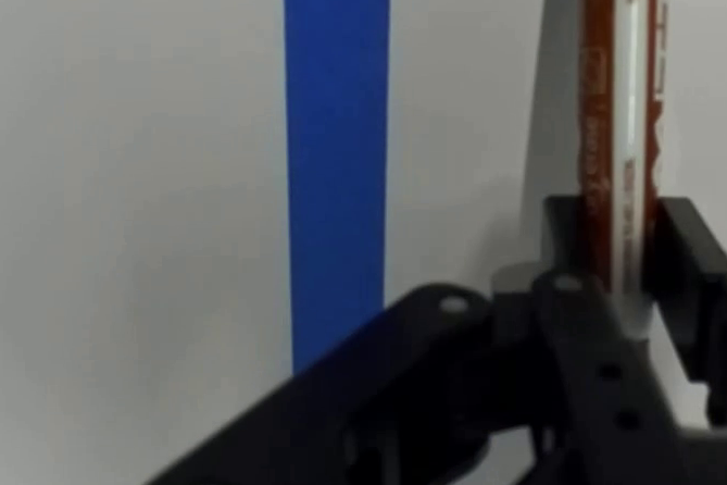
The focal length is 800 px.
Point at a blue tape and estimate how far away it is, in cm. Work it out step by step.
Location: (346, 123)
Edge pixels: (286, 69), (387, 69)
Size in the image = 387 - 286 = 101 px
True size ~ 2.3 cm
Depth = focal length * true size / size in the image = 800 * 2.3 / 101 = 18.2 cm
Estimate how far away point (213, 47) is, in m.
0.180
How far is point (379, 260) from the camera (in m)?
0.198
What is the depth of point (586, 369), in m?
0.098
